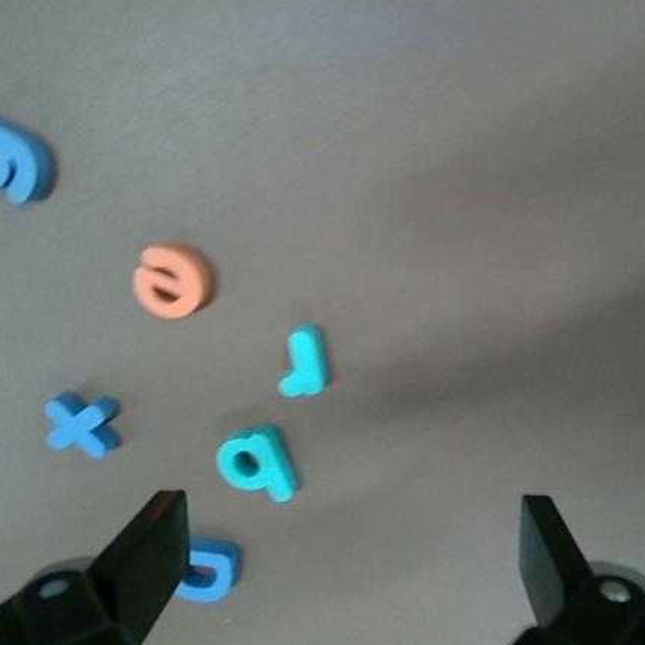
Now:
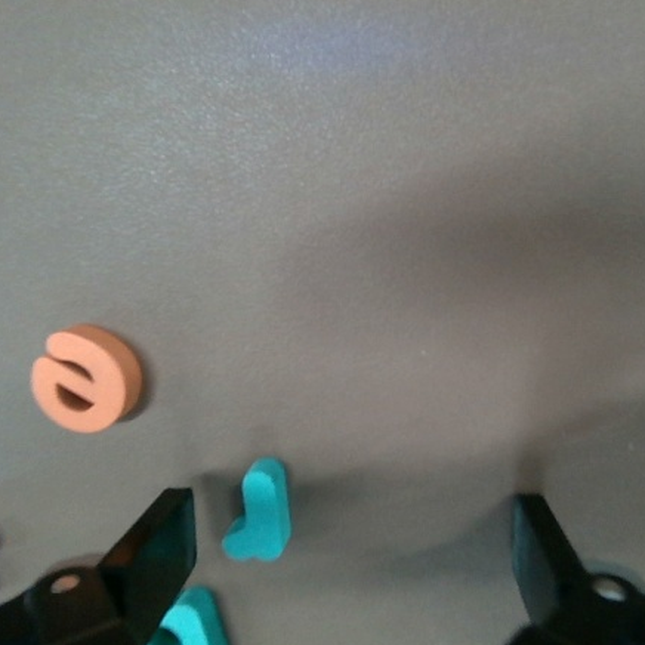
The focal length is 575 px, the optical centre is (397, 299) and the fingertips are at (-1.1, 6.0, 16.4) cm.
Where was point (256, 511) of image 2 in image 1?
[300, 361]
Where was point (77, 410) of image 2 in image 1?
[167, 303]
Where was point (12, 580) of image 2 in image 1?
[132, 438]
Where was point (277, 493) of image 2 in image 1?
[315, 347]
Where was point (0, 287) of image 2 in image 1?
[102, 221]
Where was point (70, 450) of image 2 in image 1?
[164, 333]
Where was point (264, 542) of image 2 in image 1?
[309, 382]
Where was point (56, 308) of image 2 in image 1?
[145, 231]
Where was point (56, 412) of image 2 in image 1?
[152, 306]
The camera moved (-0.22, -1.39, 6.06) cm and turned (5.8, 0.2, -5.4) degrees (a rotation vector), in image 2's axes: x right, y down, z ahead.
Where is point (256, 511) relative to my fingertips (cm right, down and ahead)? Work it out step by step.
In image 1: (300, 361)
Lens distortion: small
Without the rotation = (300, 361) rotated by (-5.8, -0.2, 5.4) degrees = (288, 411)
Disparity in y = 411 - 511 = -100 px
Pixels from centre = 411 - 299 = 112 px
Depth = (focal length × move down - pixels from centre × move ahead) / disparity = (575 × (-1.39) - 112 × 6.06) / (-100) = (-799.25 - 678.72) / (-100) = -1477.97 / (-100) = 14.8 cm
Right of the camera = (x - centre x) × depth / focal length = (256 - 397) × 14.8 / 575 = -3.6 cm
Down from the camera = (y - centre y) × depth / focal length = (511 - 299) × 14.8 / 575 = 5.5 cm
From the fingertips = (right, down, depth) - fingertips = (-3.6, 5.5, 14.8) - (-1.1, 6.0, 16.4) = (-2.5, -0.5, -1.6) cm
Would the fingertips close on that exact spot? maybe
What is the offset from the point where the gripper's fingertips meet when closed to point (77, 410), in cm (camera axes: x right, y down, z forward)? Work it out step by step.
In image 1: (167, 303)
Lens distortion: small
Without the rotation = (167, 303) rotated by (-5.8, -0.2, 5.4) degrees = (162, 339)
Disparity in x = 162 - 77 = 85 px
Pixels from centre = 162 - 397 = -235 px
Depth = (focal length × move right - pixels from centre × move ahead) / disparity = (575 × (-0.22) - (-235) × 6.06) / 85 = (-126.5 - (-1424.1)) / 85 = 1297.6 / 85 = 15.3 cm
Right of the camera = (x - centre x) × depth / focal length = (77 - 397) × 15.3 / 575 = -8.5 cm
Down from the camera = (y - centre y) × depth / focal length = (410 - 299) × 15.3 / 575 = 3.0 cm
From the fingertips = (right, down, depth) - fingertips = (-8.5, 3.0, 15.3) - (-1.1, 6.0, 16.4) = (-7.4, -3.0, -1.1) cm
Would the fingertips close on that exact spot? no
